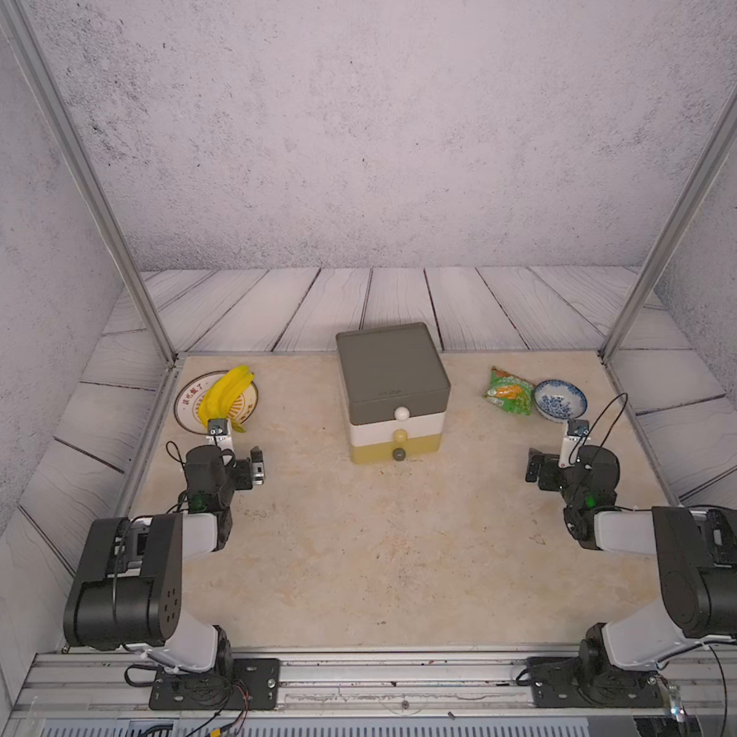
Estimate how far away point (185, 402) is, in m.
1.119
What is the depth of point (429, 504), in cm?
95.5
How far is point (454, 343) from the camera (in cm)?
125.9
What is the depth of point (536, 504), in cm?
95.4
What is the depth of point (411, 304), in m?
1.155
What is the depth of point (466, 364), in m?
1.217
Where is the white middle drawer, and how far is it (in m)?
(419, 426), 0.945 m
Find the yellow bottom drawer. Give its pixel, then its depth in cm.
(400, 450), 99.8 cm
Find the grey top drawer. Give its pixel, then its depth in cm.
(391, 373), 91.1 cm
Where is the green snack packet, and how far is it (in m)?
(510, 392), 1.083 m
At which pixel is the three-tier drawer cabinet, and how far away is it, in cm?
(395, 380), 89.6 cm
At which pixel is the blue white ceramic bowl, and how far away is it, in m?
(554, 399), 1.117 m
